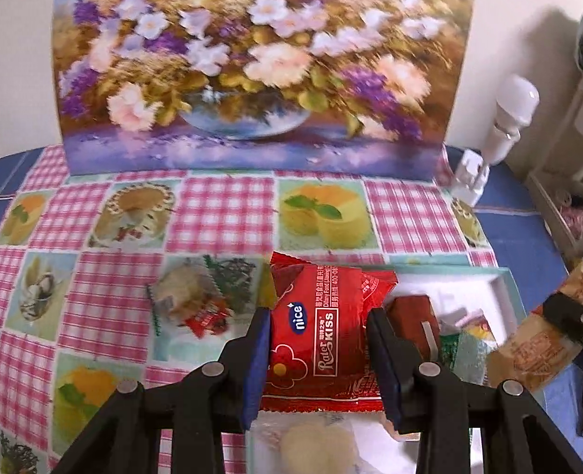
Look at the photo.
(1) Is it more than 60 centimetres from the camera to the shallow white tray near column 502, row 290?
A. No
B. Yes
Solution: A
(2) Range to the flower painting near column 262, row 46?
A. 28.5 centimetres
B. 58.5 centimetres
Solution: A
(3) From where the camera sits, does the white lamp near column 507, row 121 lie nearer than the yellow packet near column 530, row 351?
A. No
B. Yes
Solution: A
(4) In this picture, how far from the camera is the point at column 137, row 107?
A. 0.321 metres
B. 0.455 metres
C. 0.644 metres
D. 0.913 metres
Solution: A
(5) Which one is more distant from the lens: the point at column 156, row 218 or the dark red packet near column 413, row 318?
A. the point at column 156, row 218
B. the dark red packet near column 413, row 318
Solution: A
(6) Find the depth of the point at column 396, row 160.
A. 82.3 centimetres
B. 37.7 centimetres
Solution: B
